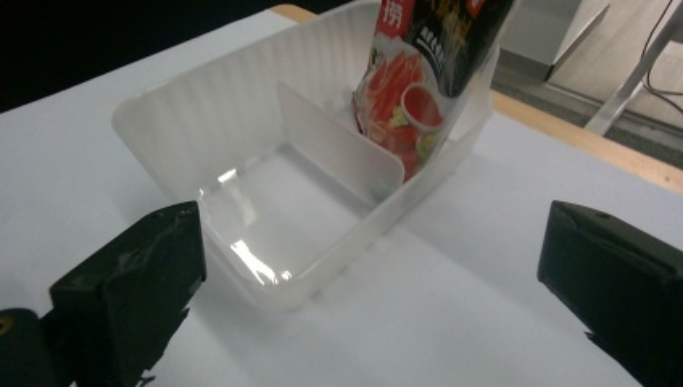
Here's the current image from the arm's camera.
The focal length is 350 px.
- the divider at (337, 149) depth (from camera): 25.4 cm
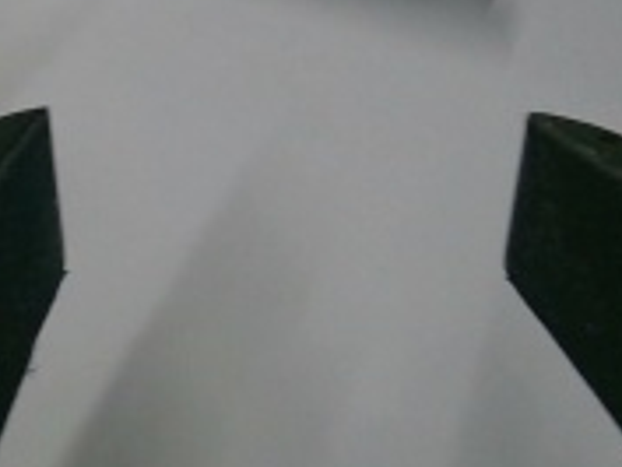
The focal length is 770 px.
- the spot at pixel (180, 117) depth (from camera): 17.6 cm
